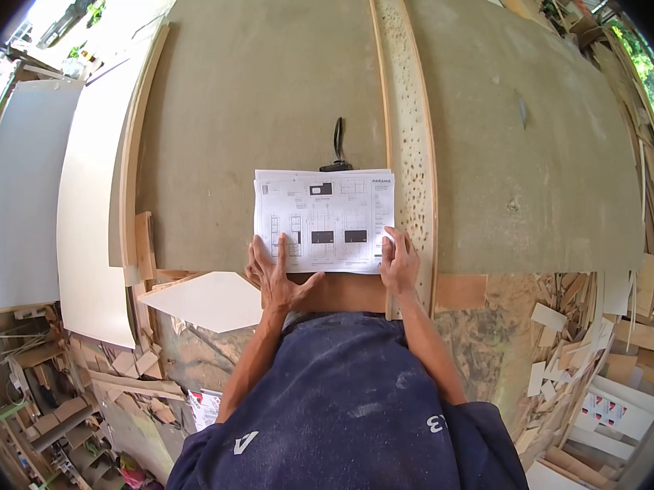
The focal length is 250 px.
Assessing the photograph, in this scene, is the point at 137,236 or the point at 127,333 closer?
the point at 137,236

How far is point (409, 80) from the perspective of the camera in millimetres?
537

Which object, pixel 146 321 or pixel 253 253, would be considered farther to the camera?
pixel 146 321

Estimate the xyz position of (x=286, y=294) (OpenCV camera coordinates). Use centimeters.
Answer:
(-8.6, 10.3, 51.9)

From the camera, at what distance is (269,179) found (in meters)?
0.529

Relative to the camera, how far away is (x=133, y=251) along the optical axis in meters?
0.536

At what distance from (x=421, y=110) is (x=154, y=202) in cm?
74.2

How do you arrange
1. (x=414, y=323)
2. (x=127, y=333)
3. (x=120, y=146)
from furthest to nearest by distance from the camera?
(x=127, y=333) > (x=120, y=146) > (x=414, y=323)

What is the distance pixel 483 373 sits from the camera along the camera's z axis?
4.178ft

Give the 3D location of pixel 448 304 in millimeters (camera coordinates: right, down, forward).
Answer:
(297, 141, 554)

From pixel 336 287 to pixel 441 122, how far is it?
49.5 cm

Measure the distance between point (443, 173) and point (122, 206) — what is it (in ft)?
2.729

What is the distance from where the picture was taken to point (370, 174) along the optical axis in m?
0.510

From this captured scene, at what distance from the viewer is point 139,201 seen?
22.92 inches

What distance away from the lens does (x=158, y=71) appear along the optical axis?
55.0 centimetres

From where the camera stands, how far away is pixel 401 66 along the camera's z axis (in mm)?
535

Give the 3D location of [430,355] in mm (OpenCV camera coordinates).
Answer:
(192, 201, 406)

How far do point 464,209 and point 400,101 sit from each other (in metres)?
0.312

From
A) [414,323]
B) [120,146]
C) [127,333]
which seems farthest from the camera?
[127,333]

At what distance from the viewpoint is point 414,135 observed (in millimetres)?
539

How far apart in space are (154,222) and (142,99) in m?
0.398

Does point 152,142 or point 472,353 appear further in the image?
point 472,353

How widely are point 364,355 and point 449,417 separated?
0.625 feet
